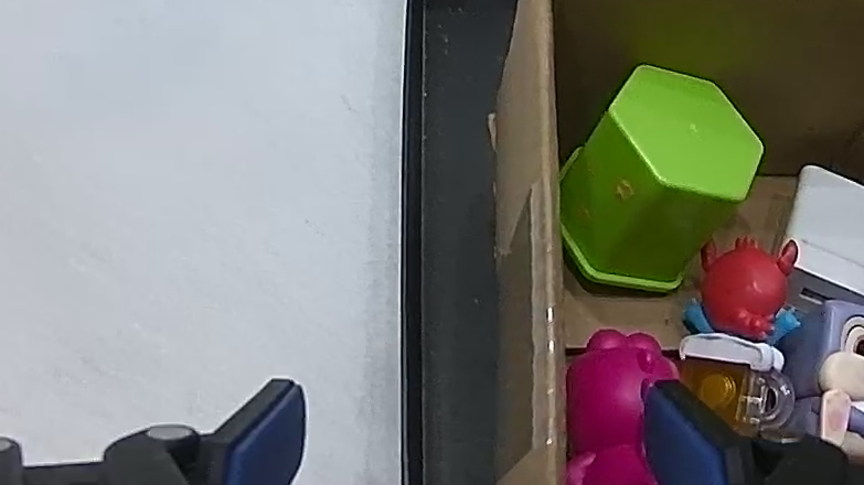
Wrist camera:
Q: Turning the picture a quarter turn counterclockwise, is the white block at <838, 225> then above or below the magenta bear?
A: above
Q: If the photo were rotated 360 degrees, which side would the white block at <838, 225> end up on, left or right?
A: right
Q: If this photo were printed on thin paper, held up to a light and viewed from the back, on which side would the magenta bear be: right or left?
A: left
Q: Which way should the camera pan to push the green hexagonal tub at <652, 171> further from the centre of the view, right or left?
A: left
